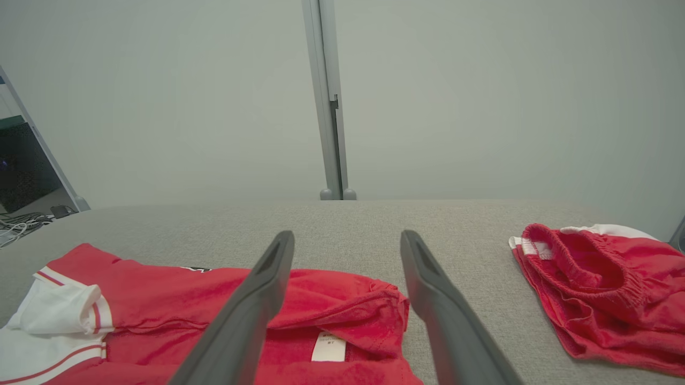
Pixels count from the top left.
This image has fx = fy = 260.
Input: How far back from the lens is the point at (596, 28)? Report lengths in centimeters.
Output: 52 cm.
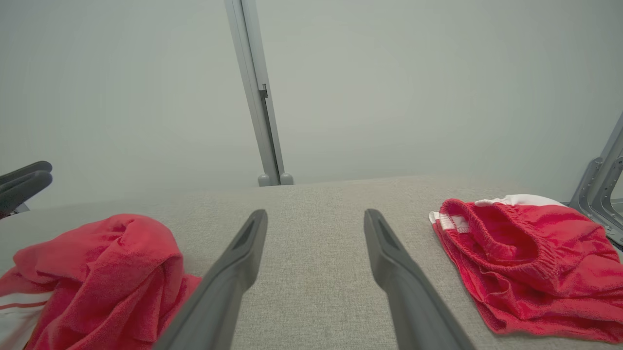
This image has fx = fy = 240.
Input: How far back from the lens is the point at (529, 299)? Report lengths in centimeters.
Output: 19 cm.
